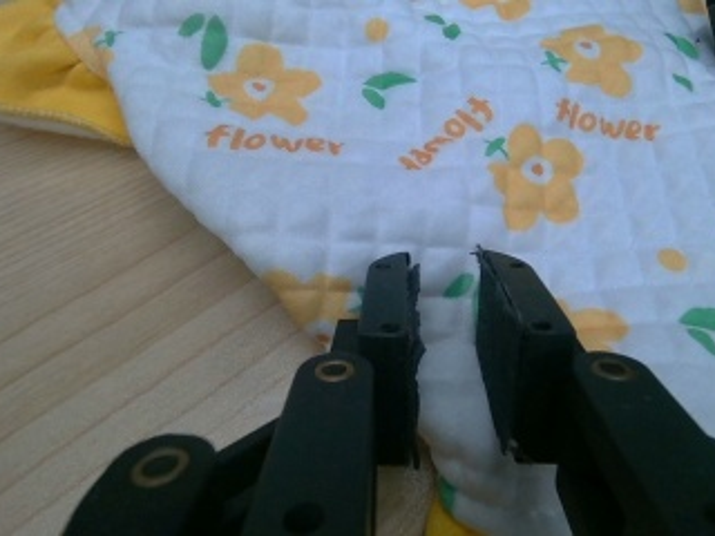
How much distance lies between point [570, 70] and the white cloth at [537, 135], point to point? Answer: Approx. 0.026m
